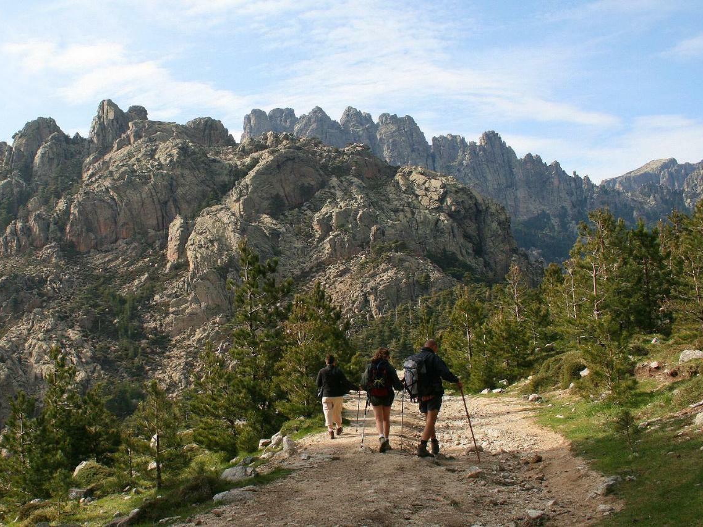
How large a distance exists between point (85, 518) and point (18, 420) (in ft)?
56.8

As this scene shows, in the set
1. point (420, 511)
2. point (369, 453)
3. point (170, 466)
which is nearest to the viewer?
point (420, 511)

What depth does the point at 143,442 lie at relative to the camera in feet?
61.0

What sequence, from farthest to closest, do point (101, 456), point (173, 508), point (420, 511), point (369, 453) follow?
1. point (101, 456)
2. point (369, 453)
3. point (173, 508)
4. point (420, 511)

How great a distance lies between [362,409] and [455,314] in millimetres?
17199

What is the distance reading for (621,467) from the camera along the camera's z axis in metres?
9.68

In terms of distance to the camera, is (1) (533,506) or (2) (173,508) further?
(2) (173,508)

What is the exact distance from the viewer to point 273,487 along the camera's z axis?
390 inches

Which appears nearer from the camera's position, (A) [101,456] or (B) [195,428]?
(B) [195,428]

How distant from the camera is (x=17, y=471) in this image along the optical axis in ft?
87.9

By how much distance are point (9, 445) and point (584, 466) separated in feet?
94.1

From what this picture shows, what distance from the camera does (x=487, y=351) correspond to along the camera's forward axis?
3527 centimetres

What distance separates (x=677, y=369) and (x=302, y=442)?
36.9 ft

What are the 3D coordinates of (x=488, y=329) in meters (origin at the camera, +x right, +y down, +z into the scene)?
(9.24, 4.49, 37.00)

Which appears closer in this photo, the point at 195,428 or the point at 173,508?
the point at 173,508

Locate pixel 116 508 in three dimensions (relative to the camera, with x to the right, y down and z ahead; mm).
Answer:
(-6889, 7200, 15885)

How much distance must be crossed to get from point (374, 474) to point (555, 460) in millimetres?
4012

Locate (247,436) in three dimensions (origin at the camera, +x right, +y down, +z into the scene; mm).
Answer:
(-3633, 6056, 18999)

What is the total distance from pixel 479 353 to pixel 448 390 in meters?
4.18

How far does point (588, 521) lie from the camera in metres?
7.42

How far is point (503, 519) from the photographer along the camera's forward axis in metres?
7.74

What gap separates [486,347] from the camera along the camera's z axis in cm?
3490

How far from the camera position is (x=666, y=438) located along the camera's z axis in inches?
419
